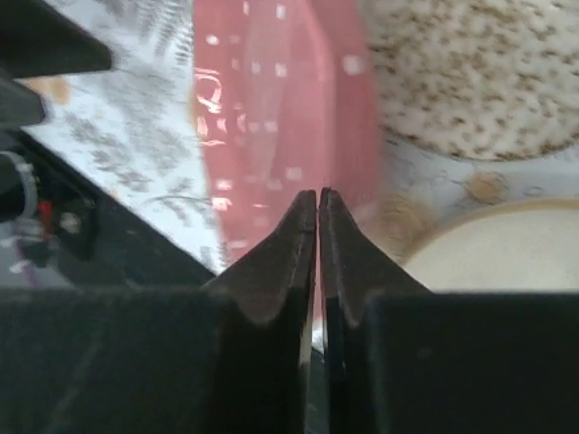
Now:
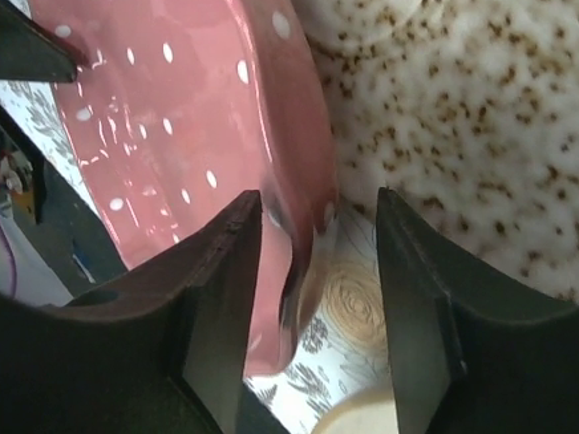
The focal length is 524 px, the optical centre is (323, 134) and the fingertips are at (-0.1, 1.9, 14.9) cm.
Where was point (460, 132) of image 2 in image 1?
[466, 71]
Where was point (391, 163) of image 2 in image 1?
[426, 106]
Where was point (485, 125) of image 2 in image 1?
[480, 62]
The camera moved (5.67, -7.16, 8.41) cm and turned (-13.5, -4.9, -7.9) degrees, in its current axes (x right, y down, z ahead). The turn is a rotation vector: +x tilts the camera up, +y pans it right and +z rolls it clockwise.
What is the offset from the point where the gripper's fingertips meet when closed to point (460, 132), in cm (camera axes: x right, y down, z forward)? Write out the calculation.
Match in image 1: (466, 71)
Lens distortion: small
Corrected for the turn = (466, 71) rotated by (13.5, 4.9, 7.9) degrees = (542, -38)
Shift in y = -38 - 132 = -170 px
Pixels from centre = -38 - 134 = -172 px
Depth = (focal length * move down - pixels from centre * move ahead) / shift = (524 * (-7.16) - (-172) * 8.41) / (-170) = (-3751.84 - (-1446.52)) / (-170) = -2305.32 / (-170) = 13.6 cm
Right of the camera = (x - centre x) * depth / focal length = (460 - 323) * 13.6 / 524 = 3.6 cm
Down from the camera = (y - centre y) * depth / focal length = (132 - 134) * 13.6 / 524 = -0.1 cm
Offset = (right, down, depth) - fingertips = (3.6, -0.1, 13.6) - (-0.1, 1.9, 14.9) = (3.7, -2.0, -1.3) cm
Would the fingertips close on that exact spot? no
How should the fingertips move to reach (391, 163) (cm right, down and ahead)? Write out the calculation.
Match in image 1: (426, 106)
Lens distortion: small
Corrected for the turn = (426, 106) rotated by (13.5, 4.9, 7.9) degrees = (490, -5)
Shift in y = -5 - 163 = -168 px
Pixels from centre = -5 - 134 = -139 px
Depth = (focal length * move down - pixels from centre * move ahead) / shift = (524 * (-7.16) - (-139) * 8.41) / (-168) = (-3751.84 - (-1168.99)) / (-168) = -2582.85 / (-168) = 15.4 cm
Right of the camera = (x - centre x) * depth / focal length = (391 - 323) * 15.4 / 524 = 2.0 cm
Down from the camera = (y - centre y) * depth / focal length = (163 - 134) * 15.4 / 524 = 0.9 cm
Offset = (right, down, depth) - fingertips = (2.0, 0.9, 15.4) - (-0.1, 1.9, 14.9) = (2.1, -1.0, 0.5) cm
Would the fingertips close on that exact spot? maybe
